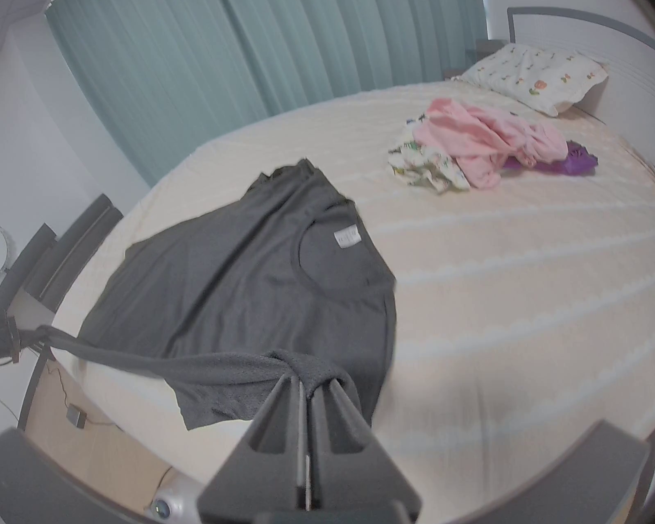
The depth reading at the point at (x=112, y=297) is 328 mm.
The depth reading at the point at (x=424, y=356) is 172 mm.
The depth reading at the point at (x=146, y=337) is 238 mm.
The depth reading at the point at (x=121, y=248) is 503 mm.
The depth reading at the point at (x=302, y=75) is 1128 mm.
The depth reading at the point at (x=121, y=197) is 1535 mm.
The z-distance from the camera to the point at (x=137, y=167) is 1670 mm.
